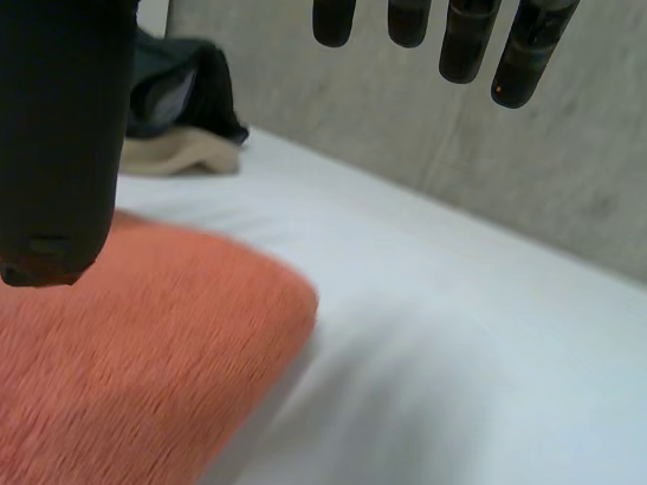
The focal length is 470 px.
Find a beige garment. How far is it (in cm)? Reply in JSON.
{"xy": [181, 149], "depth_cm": 47.9}
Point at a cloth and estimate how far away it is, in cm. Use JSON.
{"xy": [102, 387], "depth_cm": 17.0}
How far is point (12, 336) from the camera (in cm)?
17.9
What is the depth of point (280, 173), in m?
0.591
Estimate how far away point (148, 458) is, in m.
0.157
